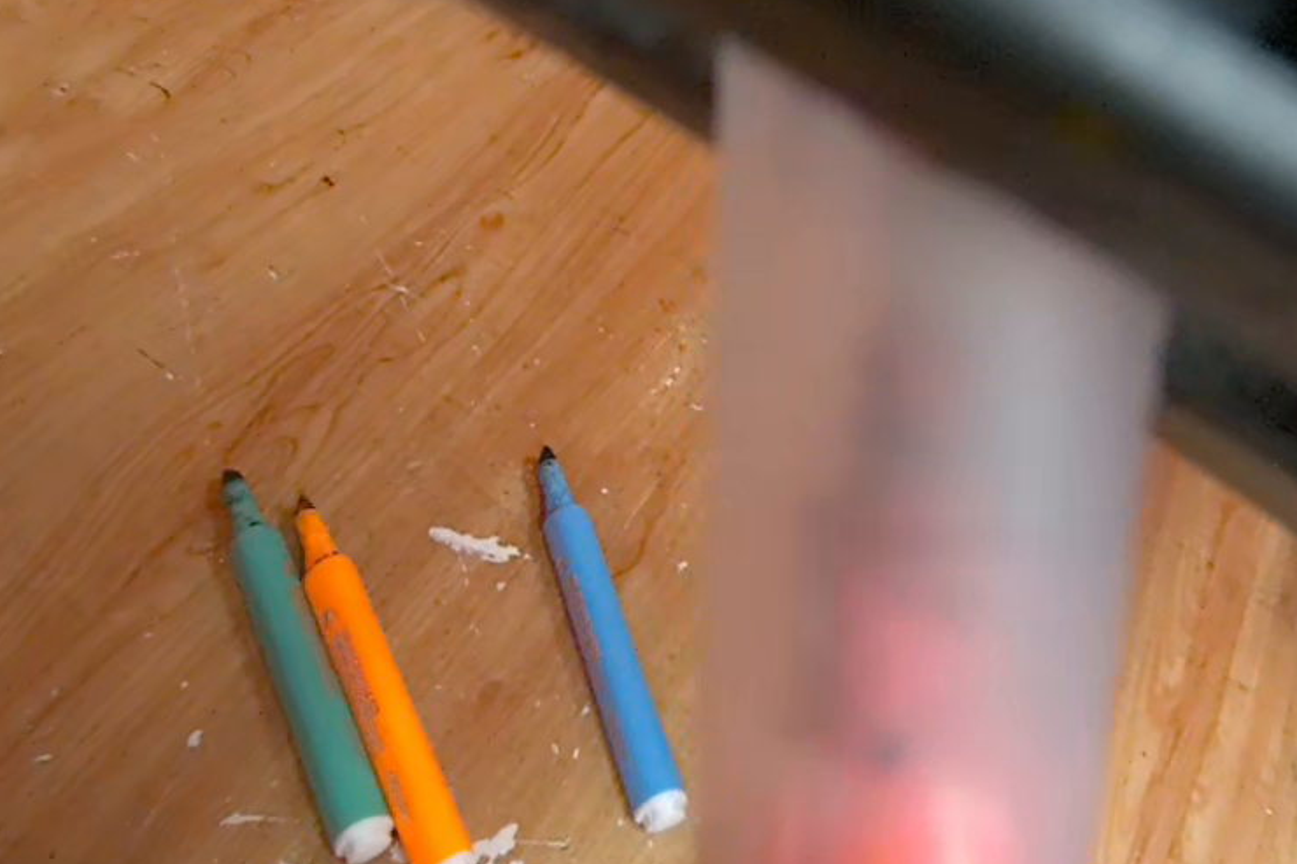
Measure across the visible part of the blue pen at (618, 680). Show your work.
Actual size: about 12.0 cm
Edges: (543, 454), (668, 828)
Apparent size = sqrt((668 - 543)^2 + (828 - 454)^2) = 394 px
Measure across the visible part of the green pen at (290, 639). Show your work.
Actual size: about 12.1 cm
Edges: (229, 471), (370, 858)
Apparent size = sqrt((370 - 229)^2 + (858 - 471)^2) = 412 px
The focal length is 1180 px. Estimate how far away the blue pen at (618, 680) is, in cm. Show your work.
Depth = focal length * actual size / apparent size = 1180 * 12.0 / 394 = 35.9 cm
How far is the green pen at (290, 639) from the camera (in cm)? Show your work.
Depth = focal length * actual size / apparent size = 1180 * 12.1 / 412 = 34.7 cm
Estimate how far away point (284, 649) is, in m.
0.331
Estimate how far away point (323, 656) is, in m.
0.334
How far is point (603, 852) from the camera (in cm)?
32.8
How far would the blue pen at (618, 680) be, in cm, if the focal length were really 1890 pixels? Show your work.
Depth = focal length * actual size / apparent size = 1890 * 12.0 / 394 = 57.6 cm
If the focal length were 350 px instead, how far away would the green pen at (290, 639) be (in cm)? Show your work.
Depth = focal length * actual size / apparent size = 350 * 12.1 / 412 = 10.3 cm
